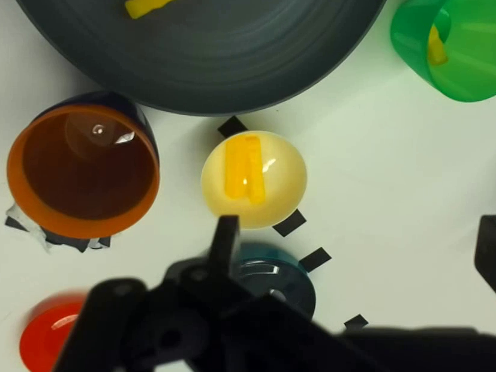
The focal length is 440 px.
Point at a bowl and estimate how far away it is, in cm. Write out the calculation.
Location: (284, 174)
Edges: (207, 158), (301, 199)
Size in the image = √((301 - 207)² + (199 - 158)²) = 103 px
True size ≈ 8.1 cm
Distance = focal length × true size / size in the image = 440 × 8.1 / 103 = 34.6 cm
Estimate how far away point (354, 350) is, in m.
0.080
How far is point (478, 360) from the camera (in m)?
0.088
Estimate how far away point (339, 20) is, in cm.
31.4
